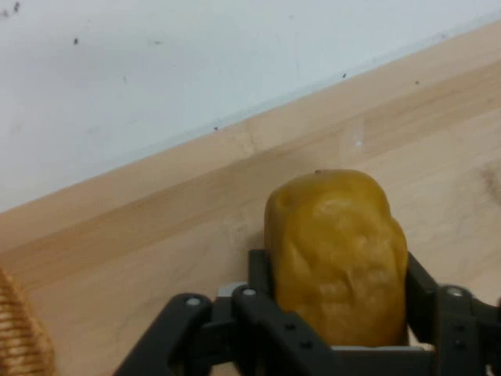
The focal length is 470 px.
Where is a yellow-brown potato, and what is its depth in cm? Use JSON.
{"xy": [337, 254], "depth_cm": 14.7}
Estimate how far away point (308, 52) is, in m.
0.268
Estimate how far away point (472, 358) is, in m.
0.099
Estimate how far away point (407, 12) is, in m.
0.274
